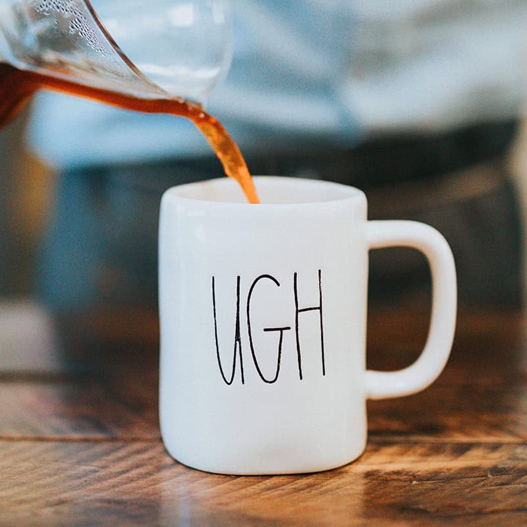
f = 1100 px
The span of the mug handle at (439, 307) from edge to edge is 1.8 inches.
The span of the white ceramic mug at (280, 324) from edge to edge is 4.8 inches.
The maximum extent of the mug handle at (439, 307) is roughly 2.9 inches.
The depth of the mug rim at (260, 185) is 19.9 inches.
